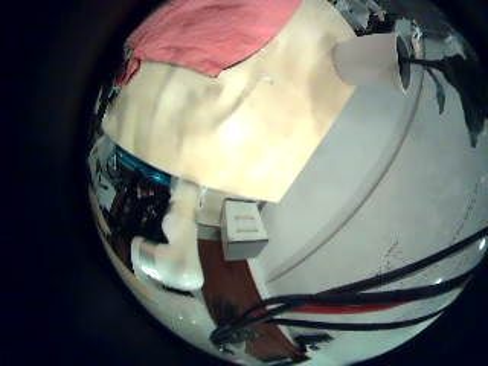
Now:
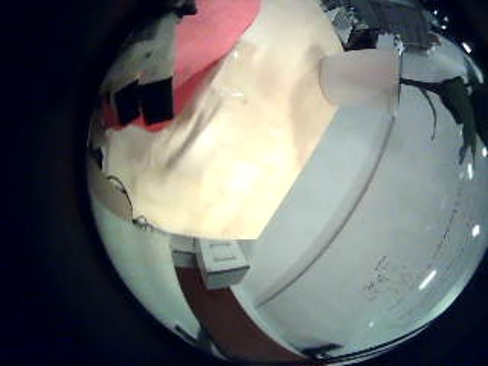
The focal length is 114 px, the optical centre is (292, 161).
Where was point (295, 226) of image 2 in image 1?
[315, 203]
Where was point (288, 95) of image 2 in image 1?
[307, 77]
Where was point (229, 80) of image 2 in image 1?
[259, 67]
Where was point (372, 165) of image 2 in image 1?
[394, 148]
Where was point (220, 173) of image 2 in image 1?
[253, 137]
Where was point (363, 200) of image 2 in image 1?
[382, 183]
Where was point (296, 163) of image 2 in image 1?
[315, 136]
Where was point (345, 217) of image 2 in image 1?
[363, 198]
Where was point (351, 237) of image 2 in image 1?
[367, 218]
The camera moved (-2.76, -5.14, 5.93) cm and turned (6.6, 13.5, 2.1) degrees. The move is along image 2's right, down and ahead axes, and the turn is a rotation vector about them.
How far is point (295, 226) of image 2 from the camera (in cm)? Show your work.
Match in image 1: (315, 203)
Lens distortion: too large to triangulate
Depth by eye ~ 77.1 cm
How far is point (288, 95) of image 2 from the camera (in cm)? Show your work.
Match in image 1: (307, 77)
Lens distortion: too large to triangulate
Depth by eye ~ 24.7 cm
